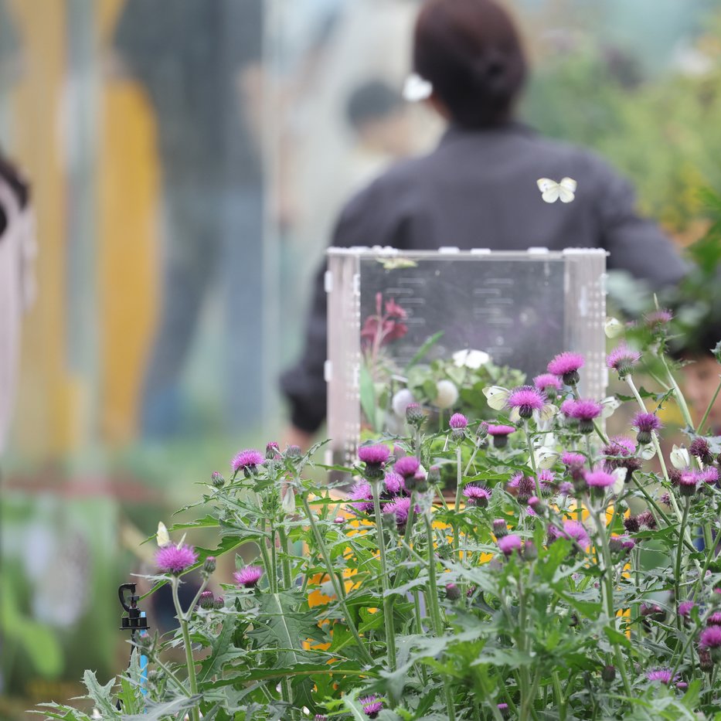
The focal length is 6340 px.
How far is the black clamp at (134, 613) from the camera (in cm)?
544.6
